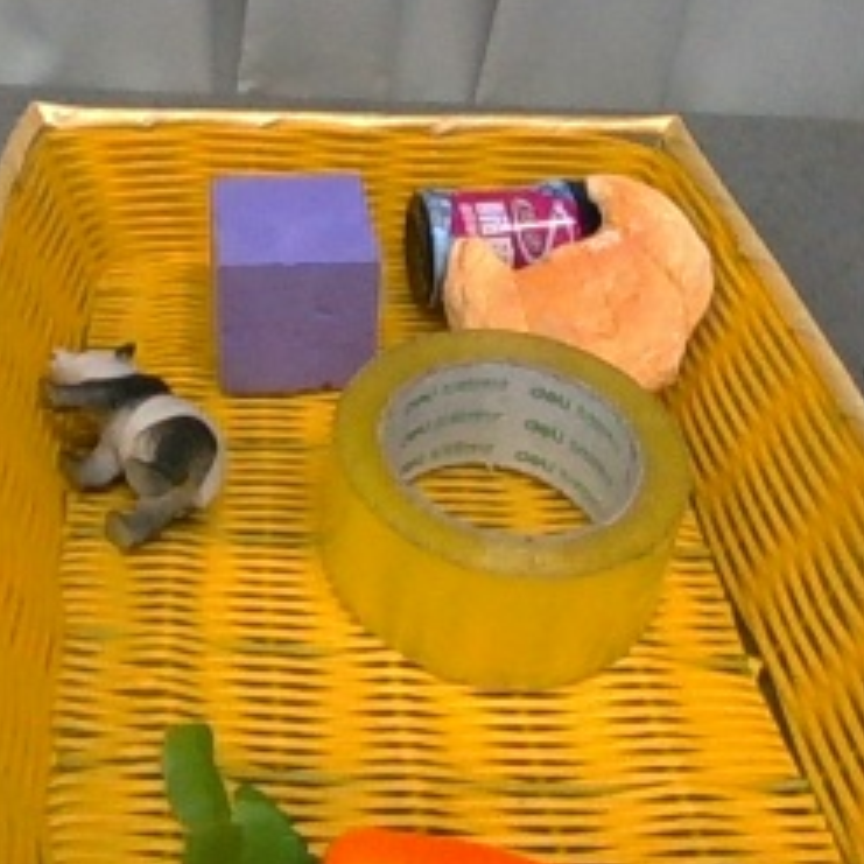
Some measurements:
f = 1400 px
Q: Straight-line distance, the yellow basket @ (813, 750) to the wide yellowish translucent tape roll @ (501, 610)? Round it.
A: 10 cm
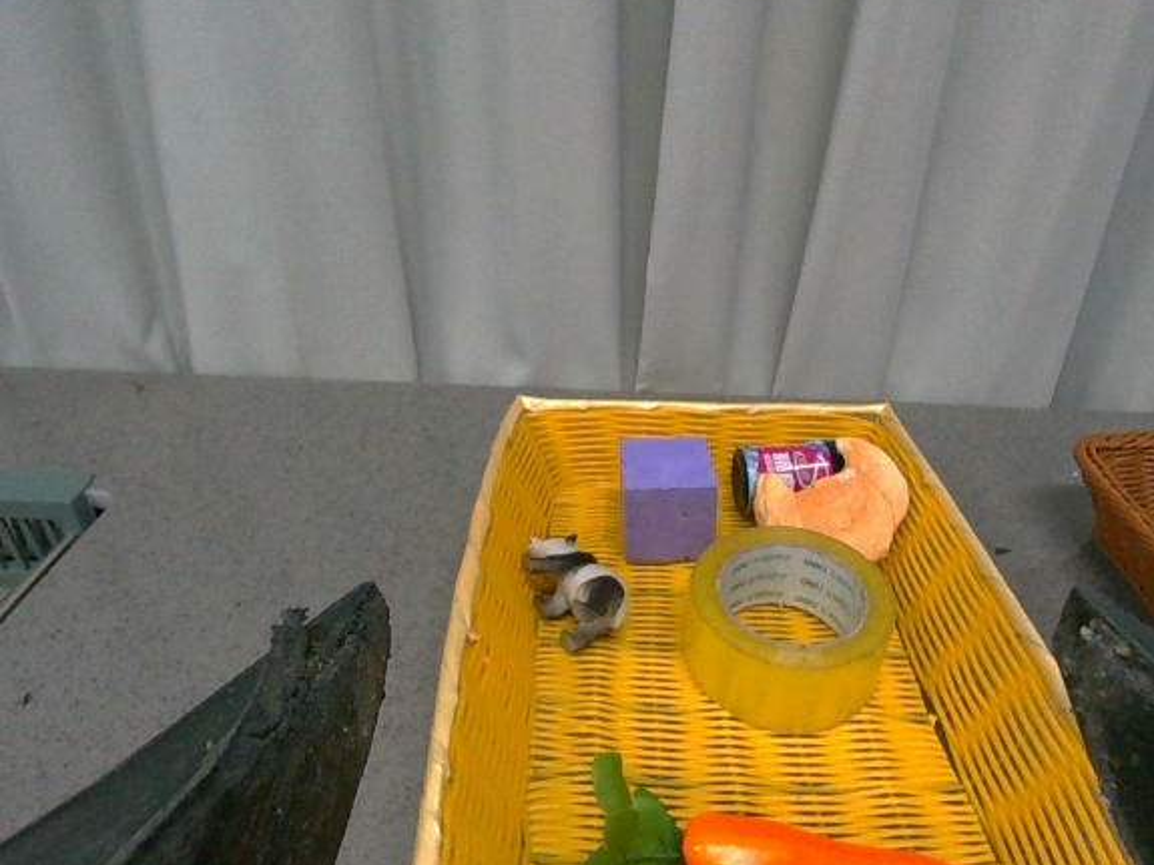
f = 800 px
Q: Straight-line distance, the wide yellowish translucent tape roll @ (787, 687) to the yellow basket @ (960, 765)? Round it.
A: 10 cm
